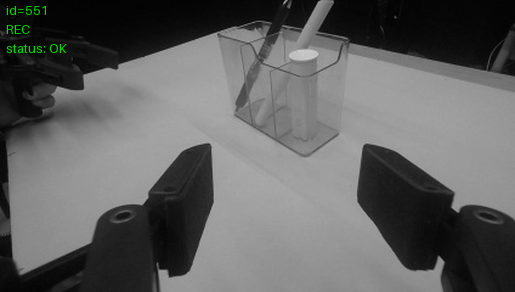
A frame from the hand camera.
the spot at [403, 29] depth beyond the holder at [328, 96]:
1687mm
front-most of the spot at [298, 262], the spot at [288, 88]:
the spot at [298, 262]
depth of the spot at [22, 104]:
347mm
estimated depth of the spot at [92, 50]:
361mm
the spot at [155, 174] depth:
266mm
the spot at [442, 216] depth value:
67mm
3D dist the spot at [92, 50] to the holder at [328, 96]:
326mm
